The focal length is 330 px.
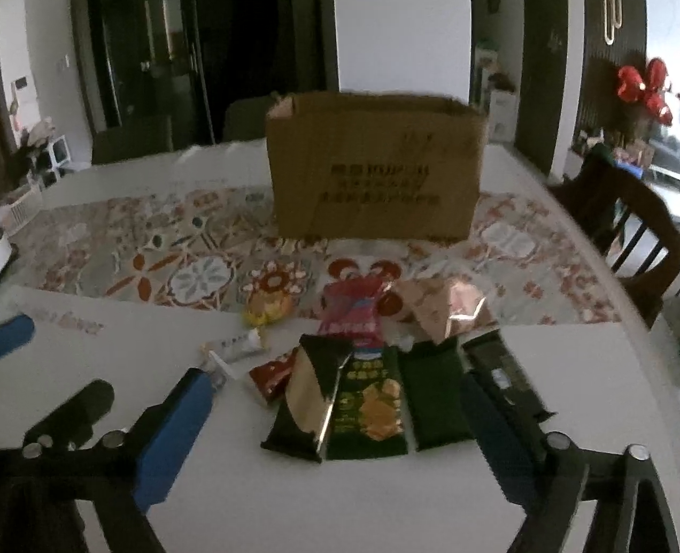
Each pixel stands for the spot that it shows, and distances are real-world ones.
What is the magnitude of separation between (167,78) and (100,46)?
572 mm

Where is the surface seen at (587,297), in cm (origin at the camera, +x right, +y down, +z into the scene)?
(27.2, 2.3, 28.8)

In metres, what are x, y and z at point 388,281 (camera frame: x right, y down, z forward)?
(0.044, 0.005, 0.295)

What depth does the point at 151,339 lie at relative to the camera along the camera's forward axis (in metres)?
0.275

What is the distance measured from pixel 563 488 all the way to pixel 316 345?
0.652 feet

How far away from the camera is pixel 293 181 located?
1.116 feet

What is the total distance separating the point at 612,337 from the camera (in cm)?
24.2

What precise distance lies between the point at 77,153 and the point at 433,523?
2472 mm

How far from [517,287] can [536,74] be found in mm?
3255

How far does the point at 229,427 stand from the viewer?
0.209 metres

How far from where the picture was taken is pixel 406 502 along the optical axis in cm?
16.5

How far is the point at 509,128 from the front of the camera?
2956 mm

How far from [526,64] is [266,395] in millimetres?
3701

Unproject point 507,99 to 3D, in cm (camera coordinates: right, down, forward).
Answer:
(175.8, -184.9, 277.6)

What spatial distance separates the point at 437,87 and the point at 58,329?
1.537 metres

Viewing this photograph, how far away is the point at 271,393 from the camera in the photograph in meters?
0.220

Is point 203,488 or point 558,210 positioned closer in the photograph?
point 203,488

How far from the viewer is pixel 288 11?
120.1 centimetres

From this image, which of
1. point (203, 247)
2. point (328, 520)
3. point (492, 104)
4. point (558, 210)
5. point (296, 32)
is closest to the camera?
point (328, 520)

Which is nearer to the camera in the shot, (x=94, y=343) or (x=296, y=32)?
(x=94, y=343)

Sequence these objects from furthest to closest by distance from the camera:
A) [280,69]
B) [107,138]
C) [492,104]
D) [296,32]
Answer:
[492,104], [280,69], [296,32], [107,138]

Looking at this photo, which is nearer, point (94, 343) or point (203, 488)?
point (203, 488)

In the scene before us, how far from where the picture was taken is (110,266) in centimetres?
37.5
